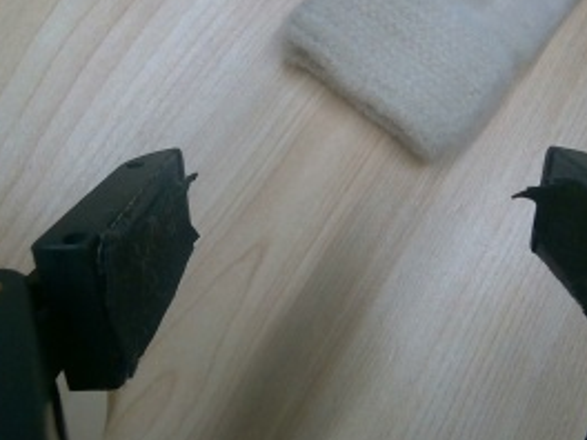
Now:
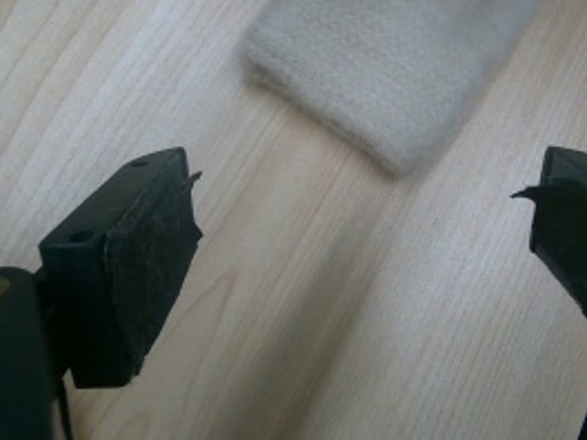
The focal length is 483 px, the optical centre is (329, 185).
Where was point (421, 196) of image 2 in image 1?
[447, 182]
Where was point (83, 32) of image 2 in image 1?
[133, 9]
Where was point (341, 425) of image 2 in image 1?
[360, 395]
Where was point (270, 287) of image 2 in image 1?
[298, 259]
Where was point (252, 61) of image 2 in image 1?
[294, 43]
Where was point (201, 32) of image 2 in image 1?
[244, 15]
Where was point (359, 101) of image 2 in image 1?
[393, 86]
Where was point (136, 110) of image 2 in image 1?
[180, 84]
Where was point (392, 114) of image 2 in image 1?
[424, 100]
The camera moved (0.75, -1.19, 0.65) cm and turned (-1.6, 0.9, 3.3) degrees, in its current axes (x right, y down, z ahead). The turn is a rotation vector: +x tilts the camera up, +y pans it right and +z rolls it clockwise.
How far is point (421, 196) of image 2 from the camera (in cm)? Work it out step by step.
Match in image 1: (447, 182)
Lens distortion: small
Without the rotation = (447, 182) rotated by (1.6, -0.9, -3.3) degrees = (438, 162)
Disparity in y = 162 - 196 = -34 px
Pixels from centre = 162 - 185 = -23 px
Depth = (focal length * move down - pixels from centre * move ahead) / disparity = (483 * (-1.19) - (-23) * 0.65) / (-34) = (-574.77 - (-14.95)) / (-34) = -559.82 / (-34) = 16.5 cm
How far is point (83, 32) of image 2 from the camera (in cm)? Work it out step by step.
Match in image 1: (133, 9)
Lens distortion: small
Without the rotation = (133, 9) rotated by (1.6, -0.9, -3.3) degrees = (112, 4)
Disparity in x = 112 - 83 = 29 px
Pixels from centre = 112 - 329 = -217 px
Depth = (focal length * move right - pixels from centre * move ahead) / disparity = (483 * 0.75 - (-217) * 0.65) / 29 = (362.25 - (-141.05)) / 29 = 503.3 / 29 = 17.4 cm
